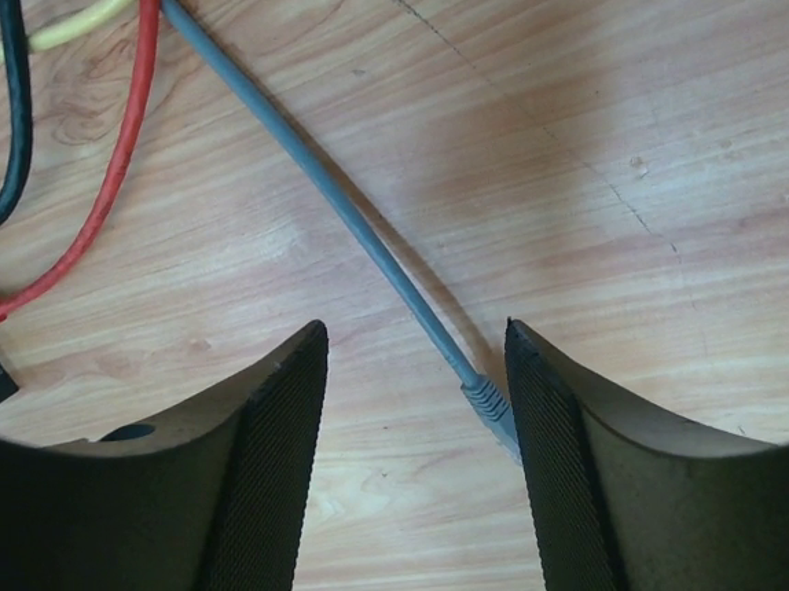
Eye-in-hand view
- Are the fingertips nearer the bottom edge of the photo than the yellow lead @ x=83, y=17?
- yes
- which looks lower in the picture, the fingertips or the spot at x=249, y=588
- the spot at x=249, y=588
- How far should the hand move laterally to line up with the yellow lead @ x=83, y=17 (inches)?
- 4.1 inches left
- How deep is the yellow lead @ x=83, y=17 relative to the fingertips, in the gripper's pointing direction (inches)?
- 3.2 inches
